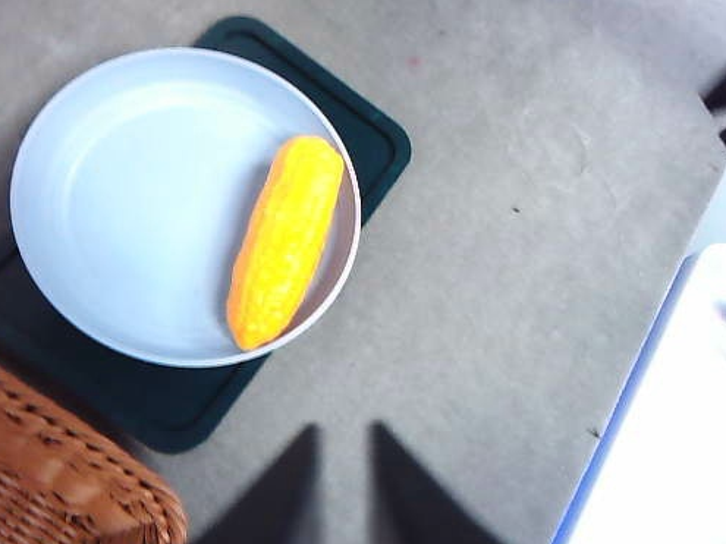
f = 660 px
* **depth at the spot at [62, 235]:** 39cm
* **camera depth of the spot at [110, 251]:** 40cm
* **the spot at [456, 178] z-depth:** 49cm
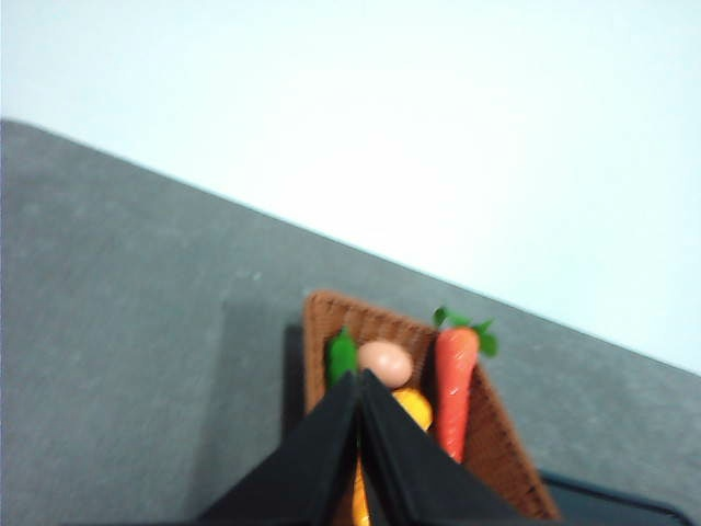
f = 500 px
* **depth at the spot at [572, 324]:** 97cm
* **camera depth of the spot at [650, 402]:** 82cm
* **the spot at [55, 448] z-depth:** 32cm
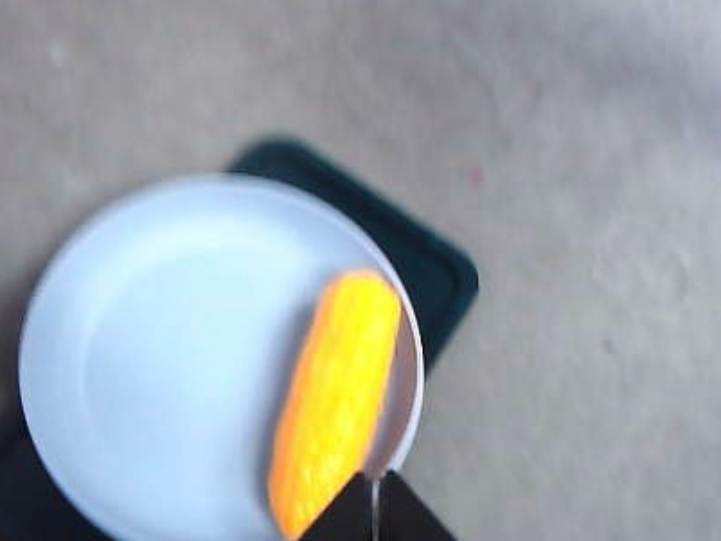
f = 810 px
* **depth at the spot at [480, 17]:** 60cm
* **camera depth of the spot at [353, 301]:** 43cm
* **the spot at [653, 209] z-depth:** 55cm
